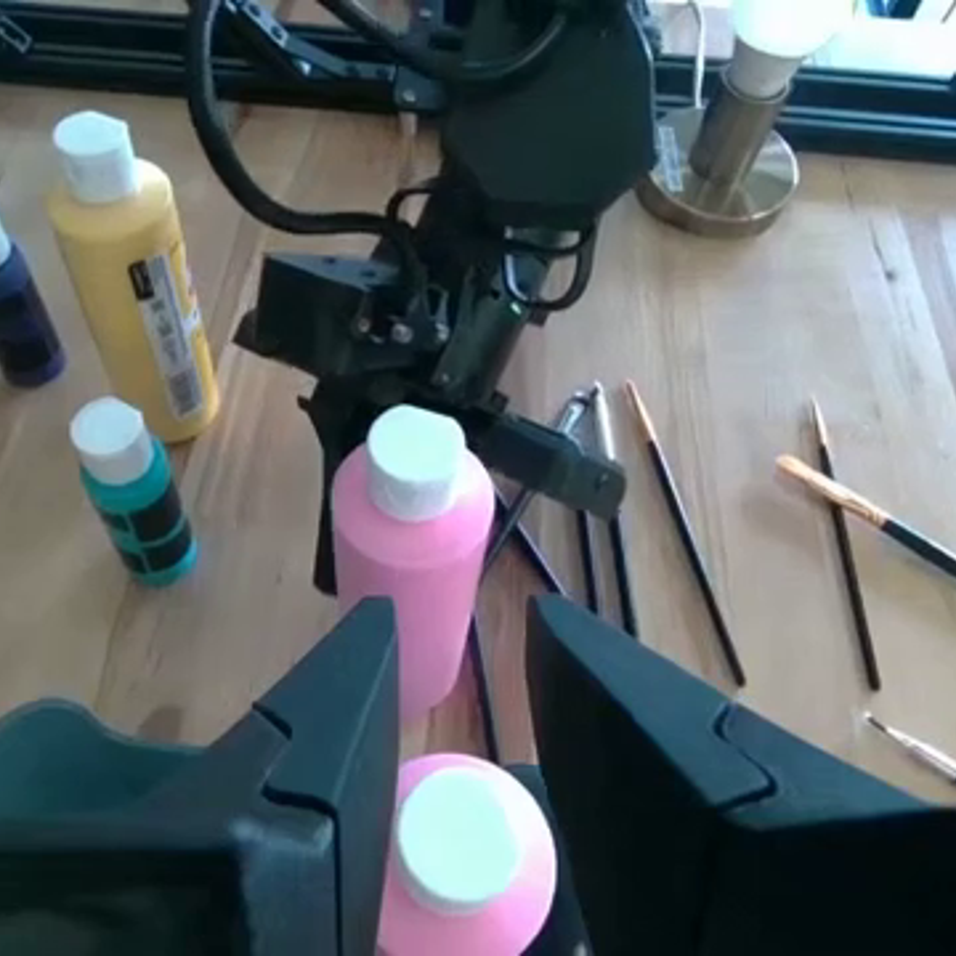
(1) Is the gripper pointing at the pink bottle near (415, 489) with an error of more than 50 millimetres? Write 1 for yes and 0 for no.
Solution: 0
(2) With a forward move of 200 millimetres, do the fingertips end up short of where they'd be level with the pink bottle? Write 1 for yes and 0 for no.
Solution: 0
